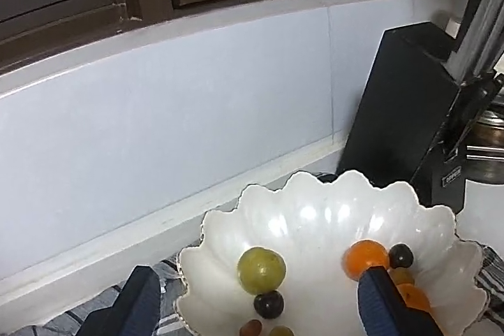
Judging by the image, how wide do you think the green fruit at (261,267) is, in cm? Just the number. 4.6
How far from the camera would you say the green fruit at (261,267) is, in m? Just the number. 0.369
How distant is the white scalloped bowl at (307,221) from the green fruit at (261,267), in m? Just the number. 0.101
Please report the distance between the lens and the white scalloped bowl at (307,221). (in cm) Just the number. 44.8
